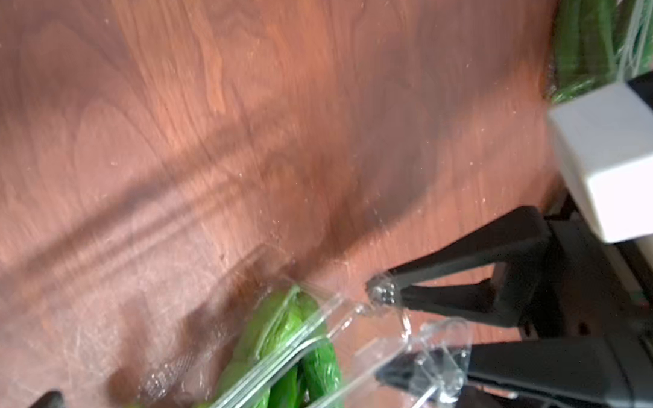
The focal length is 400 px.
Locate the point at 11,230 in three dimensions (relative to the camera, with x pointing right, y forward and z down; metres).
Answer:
(-0.103, 0.119, 0.008)

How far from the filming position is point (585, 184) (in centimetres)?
13.4

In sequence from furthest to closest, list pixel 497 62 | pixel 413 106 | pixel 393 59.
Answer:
1. pixel 497 62
2. pixel 413 106
3. pixel 393 59

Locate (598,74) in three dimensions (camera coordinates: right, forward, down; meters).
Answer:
(0.190, 0.313, -0.088)

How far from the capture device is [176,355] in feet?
0.567

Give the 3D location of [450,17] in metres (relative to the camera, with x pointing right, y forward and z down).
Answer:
(0.071, 0.243, -0.104)

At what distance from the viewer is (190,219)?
0.530 feet

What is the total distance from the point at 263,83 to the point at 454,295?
0.410 ft

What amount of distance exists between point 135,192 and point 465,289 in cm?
15.1

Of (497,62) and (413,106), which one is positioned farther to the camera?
(497,62)

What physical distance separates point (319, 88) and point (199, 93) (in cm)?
6.1

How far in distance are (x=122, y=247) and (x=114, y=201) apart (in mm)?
17

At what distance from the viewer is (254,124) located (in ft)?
0.562

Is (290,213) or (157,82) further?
(290,213)

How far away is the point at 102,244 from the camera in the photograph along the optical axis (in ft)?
0.459

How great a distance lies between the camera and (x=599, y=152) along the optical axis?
13.4 cm

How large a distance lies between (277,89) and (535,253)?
0.126m

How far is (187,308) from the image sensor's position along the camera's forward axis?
171 millimetres

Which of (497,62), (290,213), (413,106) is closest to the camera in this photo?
(290,213)

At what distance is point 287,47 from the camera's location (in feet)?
0.568

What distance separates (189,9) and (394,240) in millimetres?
171

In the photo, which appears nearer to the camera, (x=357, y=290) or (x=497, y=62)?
(x=357, y=290)

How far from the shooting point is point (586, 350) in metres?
0.164
